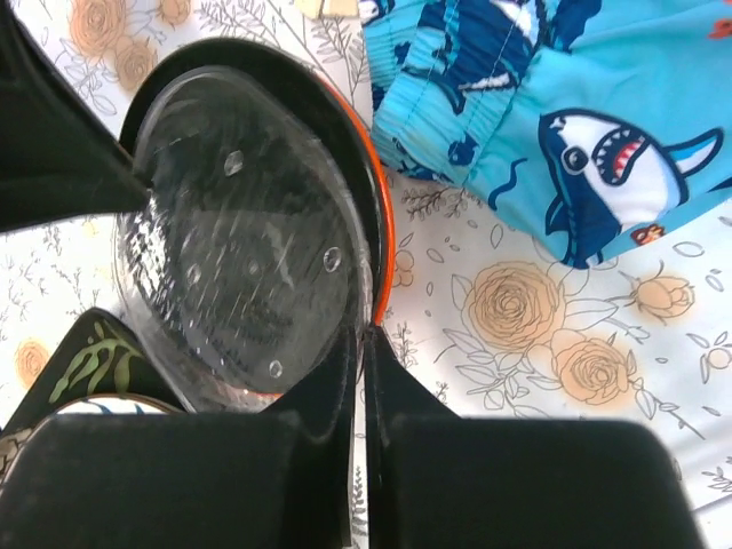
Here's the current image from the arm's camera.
camera proximity the spot at (62, 225) vs the spot at (192, 160):
the spot at (192, 160)
farther from viewpoint the spot at (652, 271) vs the spot at (348, 373):
the spot at (652, 271)
the spot at (667, 214) distance from viewpoint:
5.6 inches
camera depth of the spot at (654, 249):
6.8 inches
sensor-to-spot at (336, 238) distance:
6.3 inches
point-to-point distance the spot at (336, 238)–the spot at (62, 225):
8.4 inches
